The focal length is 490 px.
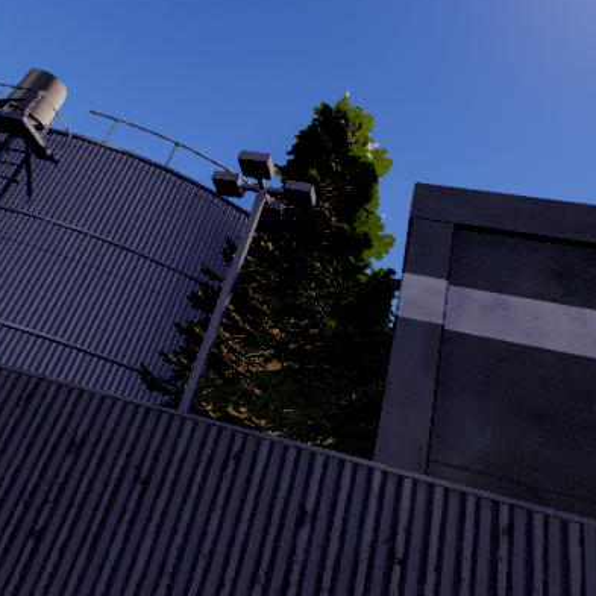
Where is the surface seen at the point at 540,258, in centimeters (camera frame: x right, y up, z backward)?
(527, 92, -1055)

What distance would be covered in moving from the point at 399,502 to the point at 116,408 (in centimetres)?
305

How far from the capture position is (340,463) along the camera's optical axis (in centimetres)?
494

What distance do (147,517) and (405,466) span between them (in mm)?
5342

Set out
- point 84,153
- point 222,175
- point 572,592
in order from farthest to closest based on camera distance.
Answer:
point 84,153 > point 222,175 > point 572,592

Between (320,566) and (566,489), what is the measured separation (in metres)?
6.13

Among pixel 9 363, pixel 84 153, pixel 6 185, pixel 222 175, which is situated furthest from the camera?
pixel 84 153

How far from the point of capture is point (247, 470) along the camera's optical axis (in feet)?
16.5

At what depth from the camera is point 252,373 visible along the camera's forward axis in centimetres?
1179

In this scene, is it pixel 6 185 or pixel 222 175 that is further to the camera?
pixel 6 185

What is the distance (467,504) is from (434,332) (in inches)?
220

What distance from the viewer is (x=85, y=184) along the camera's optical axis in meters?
14.5

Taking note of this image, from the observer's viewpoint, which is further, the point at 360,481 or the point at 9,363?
the point at 9,363

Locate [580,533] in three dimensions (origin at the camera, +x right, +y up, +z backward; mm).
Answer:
(2396, -1952, -4462)

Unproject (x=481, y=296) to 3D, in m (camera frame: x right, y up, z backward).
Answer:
(3.87, 0.10, -10.37)

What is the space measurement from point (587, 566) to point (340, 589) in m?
2.06

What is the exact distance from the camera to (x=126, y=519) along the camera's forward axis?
4.98 meters

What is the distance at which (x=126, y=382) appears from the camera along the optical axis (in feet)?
44.6

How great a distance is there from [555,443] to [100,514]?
25.2 feet

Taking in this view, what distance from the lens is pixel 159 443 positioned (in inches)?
206

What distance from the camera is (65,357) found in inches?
513

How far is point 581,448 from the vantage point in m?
9.04

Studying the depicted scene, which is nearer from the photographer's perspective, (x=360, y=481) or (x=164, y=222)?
(x=360, y=481)
